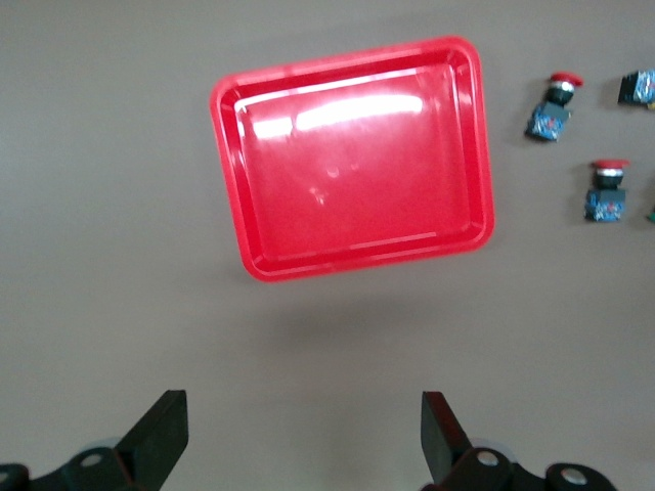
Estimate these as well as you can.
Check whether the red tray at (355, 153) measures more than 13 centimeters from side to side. Yes
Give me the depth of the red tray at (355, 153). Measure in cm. Roughly 51.7 centimeters from the viewpoint.
